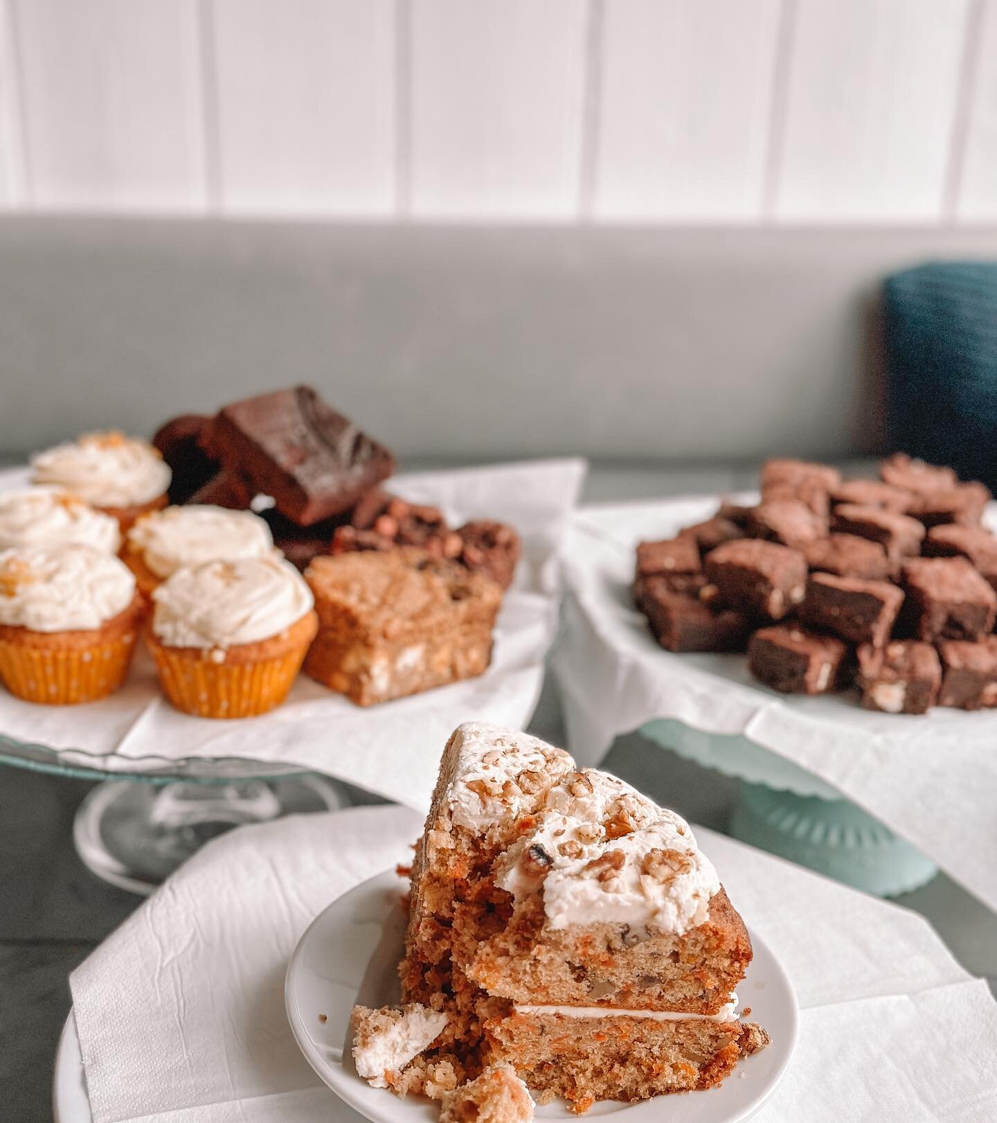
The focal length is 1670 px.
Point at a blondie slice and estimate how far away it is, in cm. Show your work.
Position in the image: (399, 623)
Edges: (320, 628), (495, 614)
Size in pixels = sqrt((495 - 320)**2 + (628 - 614)**2) = 176 px
Physical size ~ 7.6 cm
Distance = focal length * physical size / size in pixels = 1670 * 7.6 / 176 = 72.1 cm
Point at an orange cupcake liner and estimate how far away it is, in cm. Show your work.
Position in the image: (225, 681)
Edges: (160, 678), (293, 683)
Size in pixels = sqrt((293 - 160)**2 + (683 - 678)**2) = 133 px
Physical size ~ 5.4 cm
Distance = focal length * physical size / size in pixels = 1670 * 5.4 / 133 = 67.8 cm
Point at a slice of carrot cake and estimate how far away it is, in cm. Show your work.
Position in the image: (566, 932)
Edges: (442, 764), (687, 1087)
Size in pixels = sqrt((687 - 442)**2 + (1087 - 764)**2) = 405 px
Physical size ~ 12.4 cm
Distance = focal length * physical size / size in pixels = 1670 * 12.4 / 405 = 51.1 cm
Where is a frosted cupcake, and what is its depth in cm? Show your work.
Position in the image: (231, 636)
Edges: (164, 692), (301, 578)
Size in pixels = sqrt((301 - 164)**2 + (692 - 578)**2) = 178 px
Physical size ~ 7.3 cm
Distance = focal length * physical size / size in pixels = 1670 * 7.3 / 178 = 68.5 cm
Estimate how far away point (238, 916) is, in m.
0.586
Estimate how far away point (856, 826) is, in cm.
71.2
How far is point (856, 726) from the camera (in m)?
0.667
